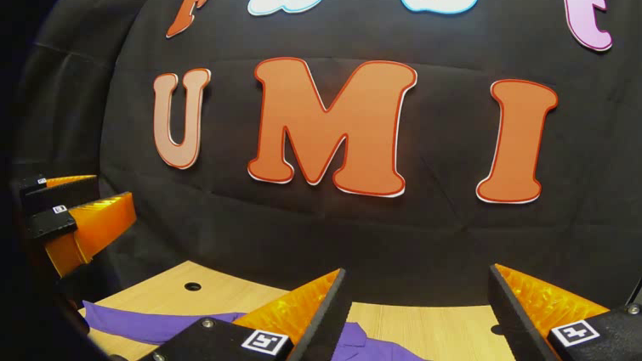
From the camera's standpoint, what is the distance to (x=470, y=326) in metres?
0.526

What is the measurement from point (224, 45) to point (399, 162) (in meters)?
0.535

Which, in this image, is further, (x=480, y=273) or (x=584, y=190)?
(x=480, y=273)

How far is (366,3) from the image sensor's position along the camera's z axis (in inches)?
18.28

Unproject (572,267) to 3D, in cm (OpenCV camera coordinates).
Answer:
(65.4, 30.9, 47.9)

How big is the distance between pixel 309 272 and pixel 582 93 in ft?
2.770

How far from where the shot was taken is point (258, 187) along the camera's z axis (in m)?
0.643

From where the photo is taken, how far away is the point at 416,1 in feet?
1.421

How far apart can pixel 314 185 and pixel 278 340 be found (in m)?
0.519

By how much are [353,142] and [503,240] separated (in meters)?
0.436

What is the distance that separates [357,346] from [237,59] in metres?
0.772

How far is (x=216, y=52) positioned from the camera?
1.934ft

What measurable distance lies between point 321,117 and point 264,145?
149mm

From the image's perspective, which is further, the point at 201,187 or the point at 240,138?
the point at 201,187

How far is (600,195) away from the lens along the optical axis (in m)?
0.402

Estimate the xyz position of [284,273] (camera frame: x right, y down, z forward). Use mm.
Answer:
(-118, 292, 735)

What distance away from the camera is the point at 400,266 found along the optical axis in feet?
2.041

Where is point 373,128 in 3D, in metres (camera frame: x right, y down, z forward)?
(0.100, -0.114, 0.517)

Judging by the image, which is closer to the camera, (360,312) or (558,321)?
(558,321)

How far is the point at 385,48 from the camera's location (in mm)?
473

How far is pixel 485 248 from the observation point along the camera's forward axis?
1.784 ft
